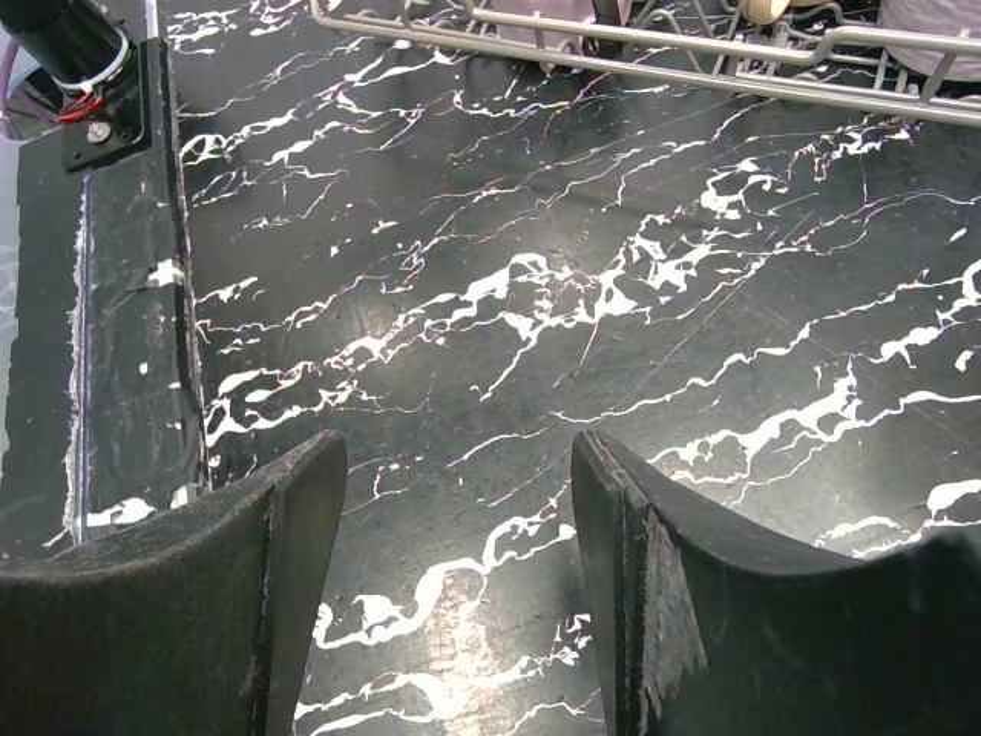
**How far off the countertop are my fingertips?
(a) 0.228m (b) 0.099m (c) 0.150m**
c

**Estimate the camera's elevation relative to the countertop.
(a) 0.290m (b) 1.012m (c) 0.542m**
a

